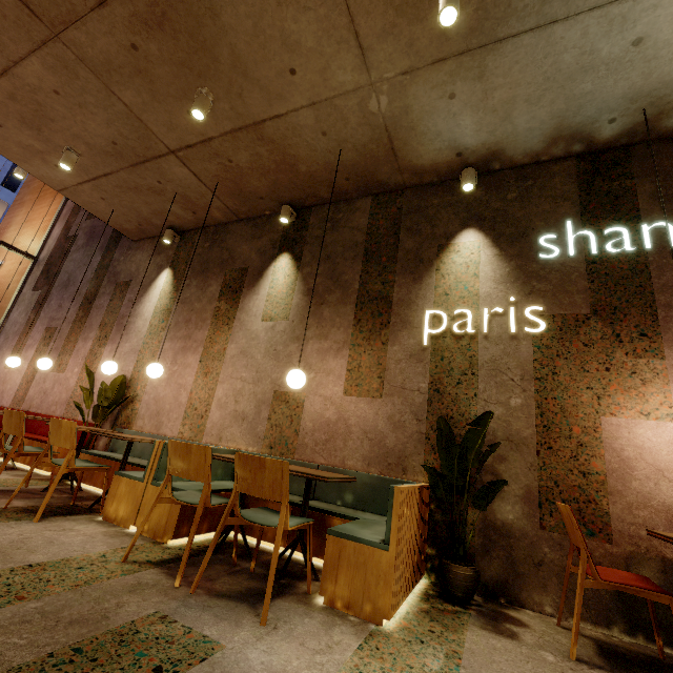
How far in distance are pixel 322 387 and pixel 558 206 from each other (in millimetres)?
3432

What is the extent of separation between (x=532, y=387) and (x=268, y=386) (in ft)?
10.1

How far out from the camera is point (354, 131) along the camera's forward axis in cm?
406

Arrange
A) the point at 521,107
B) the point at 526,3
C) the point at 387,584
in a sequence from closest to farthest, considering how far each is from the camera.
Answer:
the point at 387,584 → the point at 526,3 → the point at 521,107

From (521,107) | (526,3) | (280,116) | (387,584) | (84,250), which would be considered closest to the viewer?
(387,584)

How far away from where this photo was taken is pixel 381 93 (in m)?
3.59

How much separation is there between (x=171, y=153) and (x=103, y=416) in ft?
13.7

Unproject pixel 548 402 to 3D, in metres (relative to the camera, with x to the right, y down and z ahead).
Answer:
(1.99, 0.62, 3.17)

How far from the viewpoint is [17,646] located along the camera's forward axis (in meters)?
1.40

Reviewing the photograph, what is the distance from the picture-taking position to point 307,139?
14.0 ft

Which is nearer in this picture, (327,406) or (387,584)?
(387,584)

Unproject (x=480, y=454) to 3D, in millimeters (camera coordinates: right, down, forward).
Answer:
(1254, 1033, 2939)

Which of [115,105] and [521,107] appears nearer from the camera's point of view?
[521,107]

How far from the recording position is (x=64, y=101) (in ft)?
14.0

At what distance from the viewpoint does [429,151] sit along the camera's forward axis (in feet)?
13.7

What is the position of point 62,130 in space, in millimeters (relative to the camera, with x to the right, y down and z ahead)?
(-3857, -2895, 4738)

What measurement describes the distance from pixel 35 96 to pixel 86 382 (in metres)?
4.42

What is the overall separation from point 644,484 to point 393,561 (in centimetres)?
218

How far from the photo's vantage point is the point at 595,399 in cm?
303

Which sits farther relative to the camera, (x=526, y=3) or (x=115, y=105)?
(x=115, y=105)

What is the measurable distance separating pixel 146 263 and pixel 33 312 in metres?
3.77

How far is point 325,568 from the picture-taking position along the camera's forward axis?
7.57ft

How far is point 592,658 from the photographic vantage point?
2.08 metres
